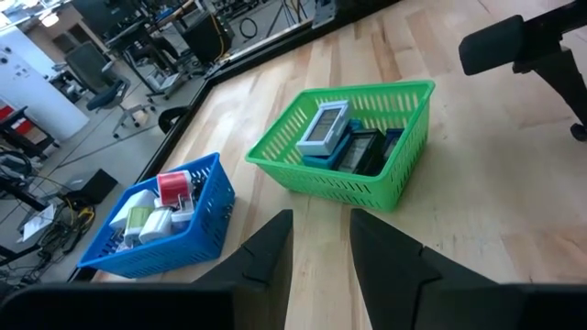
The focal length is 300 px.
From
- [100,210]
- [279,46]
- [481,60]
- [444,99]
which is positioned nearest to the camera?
[481,60]

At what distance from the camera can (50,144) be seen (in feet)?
16.267

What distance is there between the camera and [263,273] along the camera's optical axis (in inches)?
2.41

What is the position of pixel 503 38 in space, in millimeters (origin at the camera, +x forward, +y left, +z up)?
(191, -134, 84)

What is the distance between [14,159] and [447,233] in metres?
4.665

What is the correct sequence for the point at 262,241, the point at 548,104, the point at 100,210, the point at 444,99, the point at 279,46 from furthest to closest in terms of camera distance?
the point at 100,210
the point at 279,46
the point at 444,99
the point at 548,104
the point at 262,241

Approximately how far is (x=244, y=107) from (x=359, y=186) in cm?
37.0

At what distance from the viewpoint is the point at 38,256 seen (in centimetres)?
261.0

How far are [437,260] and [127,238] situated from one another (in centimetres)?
30.2

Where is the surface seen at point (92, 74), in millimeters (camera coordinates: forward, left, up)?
(3644, 2527, 1154)

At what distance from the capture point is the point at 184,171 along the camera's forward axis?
13.05 inches

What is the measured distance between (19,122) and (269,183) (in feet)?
19.626

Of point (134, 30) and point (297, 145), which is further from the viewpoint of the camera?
point (134, 30)

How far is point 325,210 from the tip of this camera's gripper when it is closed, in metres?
0.165

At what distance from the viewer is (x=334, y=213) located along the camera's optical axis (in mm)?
265

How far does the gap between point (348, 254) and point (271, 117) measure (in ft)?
0.915

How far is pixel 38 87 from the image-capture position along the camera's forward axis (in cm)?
466.7

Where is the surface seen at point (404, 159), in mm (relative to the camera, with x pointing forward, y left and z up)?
(226, -82, 7)

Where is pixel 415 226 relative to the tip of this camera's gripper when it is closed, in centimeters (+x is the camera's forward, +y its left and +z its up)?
(10.9, -7.8, -2.5)

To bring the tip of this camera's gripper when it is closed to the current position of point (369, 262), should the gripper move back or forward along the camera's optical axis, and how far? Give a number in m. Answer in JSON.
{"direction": "back", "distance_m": 0.024}

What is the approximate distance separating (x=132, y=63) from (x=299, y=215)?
444.6 centimetres

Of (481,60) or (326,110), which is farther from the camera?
(326,110)

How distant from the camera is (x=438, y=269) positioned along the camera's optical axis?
0.063 m

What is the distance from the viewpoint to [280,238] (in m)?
0.079

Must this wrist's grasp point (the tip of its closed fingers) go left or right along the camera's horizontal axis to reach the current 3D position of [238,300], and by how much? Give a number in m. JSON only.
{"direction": "left", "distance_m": 0.018}

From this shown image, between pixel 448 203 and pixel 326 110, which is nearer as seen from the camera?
pixel 448 203

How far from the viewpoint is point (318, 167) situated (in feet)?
0.911
